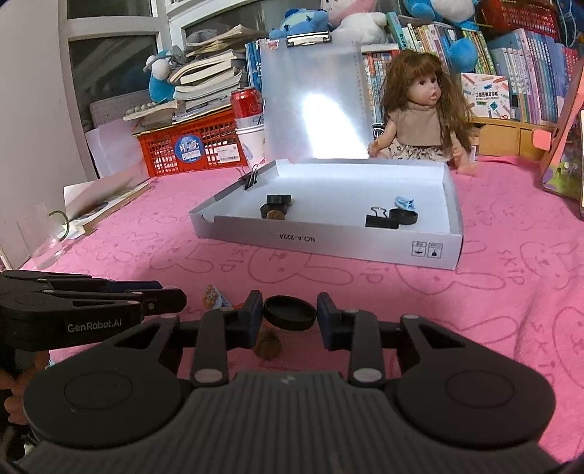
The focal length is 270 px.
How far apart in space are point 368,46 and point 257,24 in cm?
44.5

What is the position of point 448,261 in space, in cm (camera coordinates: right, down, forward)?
(13.6, 2.5, 20.4)

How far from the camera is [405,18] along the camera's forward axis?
436 millimetres

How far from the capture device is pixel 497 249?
0.22m

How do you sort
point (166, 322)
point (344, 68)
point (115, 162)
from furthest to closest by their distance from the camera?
point (115, 162) → point (344, 68) → point (166, 322)

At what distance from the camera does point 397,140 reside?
0.49 meters

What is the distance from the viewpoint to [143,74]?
0.72 meters

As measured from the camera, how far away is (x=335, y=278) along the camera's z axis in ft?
0.76

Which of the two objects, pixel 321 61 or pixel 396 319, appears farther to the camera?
pixel 321 61

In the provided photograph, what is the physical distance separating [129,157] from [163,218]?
16.98 inches

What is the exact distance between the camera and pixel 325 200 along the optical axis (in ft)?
1.21

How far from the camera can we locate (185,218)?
40.5cm

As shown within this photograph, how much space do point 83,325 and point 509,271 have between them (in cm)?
31.5

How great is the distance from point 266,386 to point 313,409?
0.48 inches

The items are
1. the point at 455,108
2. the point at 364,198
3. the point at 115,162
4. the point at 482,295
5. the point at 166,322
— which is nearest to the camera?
the point at 166,322

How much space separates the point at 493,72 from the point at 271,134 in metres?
0.55

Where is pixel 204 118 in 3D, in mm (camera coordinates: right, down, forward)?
(-207, -282, 610)

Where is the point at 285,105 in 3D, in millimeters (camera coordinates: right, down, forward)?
(-7, -270, 536)

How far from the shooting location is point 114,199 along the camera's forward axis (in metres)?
0.56

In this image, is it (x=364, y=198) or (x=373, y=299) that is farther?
(x=364, y=198)

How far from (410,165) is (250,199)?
0.839 feet

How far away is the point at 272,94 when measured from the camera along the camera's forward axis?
53.5 cm

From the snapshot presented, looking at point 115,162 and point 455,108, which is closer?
point 455,108
